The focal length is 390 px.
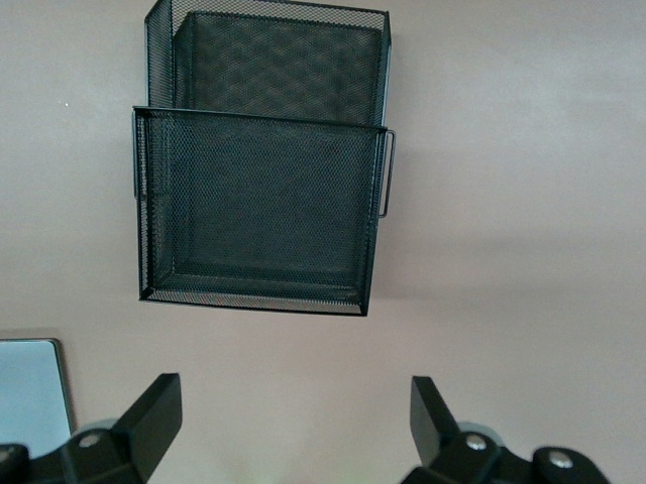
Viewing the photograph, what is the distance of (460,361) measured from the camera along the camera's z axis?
589mm

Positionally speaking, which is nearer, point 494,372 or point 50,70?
point 50,70

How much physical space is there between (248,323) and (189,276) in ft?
0.42

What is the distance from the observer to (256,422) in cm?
60.9

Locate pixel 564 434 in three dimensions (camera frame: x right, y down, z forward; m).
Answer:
(0.380, 0.303, 0.614)

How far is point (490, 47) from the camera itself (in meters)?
0.50

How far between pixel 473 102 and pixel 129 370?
62.9 cm

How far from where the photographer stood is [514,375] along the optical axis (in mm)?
593

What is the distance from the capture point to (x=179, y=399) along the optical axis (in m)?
0.15

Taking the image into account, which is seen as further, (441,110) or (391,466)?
(391,466)

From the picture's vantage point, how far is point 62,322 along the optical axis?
22.63 inches

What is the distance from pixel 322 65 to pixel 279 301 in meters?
0.31

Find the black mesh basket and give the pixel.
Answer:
[263, 161]

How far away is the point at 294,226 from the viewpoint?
53.8cm

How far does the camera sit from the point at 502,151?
52.6 cm

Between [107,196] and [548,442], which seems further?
[548,442]

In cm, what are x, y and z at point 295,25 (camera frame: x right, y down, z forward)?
(-3.9, -27.7, 49.2)

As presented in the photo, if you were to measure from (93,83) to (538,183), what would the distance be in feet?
2.00
